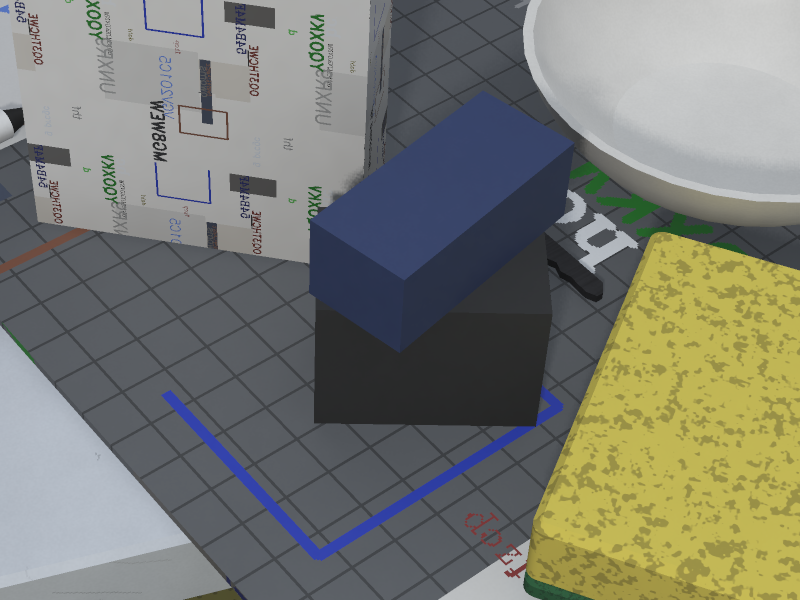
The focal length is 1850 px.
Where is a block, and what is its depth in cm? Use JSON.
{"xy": [439, 219], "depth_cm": 43.8}
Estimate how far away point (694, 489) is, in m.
0.436
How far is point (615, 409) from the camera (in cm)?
45.2
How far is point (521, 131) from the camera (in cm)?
46.1
